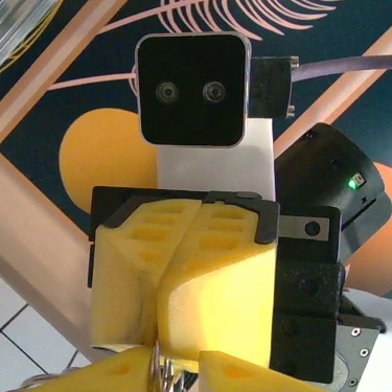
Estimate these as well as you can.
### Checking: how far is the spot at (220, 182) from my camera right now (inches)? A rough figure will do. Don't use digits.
Seven inches

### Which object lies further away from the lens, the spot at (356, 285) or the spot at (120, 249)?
The spot at (356, 285)

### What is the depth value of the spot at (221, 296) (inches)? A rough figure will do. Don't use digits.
Four inches

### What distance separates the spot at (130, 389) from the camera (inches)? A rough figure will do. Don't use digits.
Three inches

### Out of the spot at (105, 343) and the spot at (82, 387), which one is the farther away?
The spot at (105, 343)

